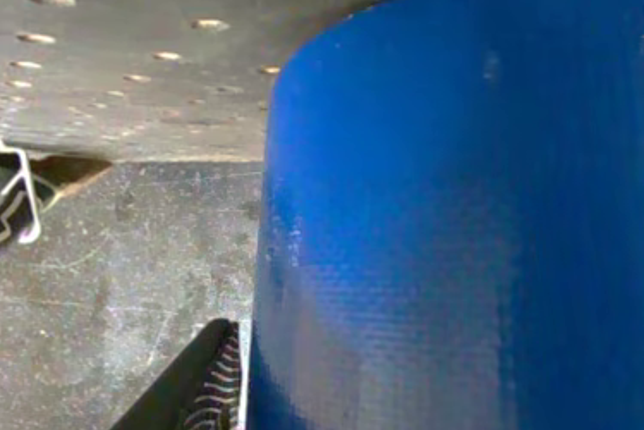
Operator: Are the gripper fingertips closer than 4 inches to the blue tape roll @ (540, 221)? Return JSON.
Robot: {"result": true}
